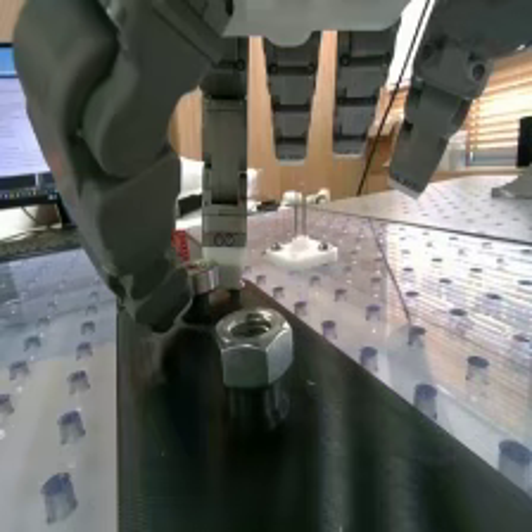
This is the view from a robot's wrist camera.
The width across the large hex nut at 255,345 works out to 17 mm.
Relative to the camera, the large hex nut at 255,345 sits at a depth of 76 mm.
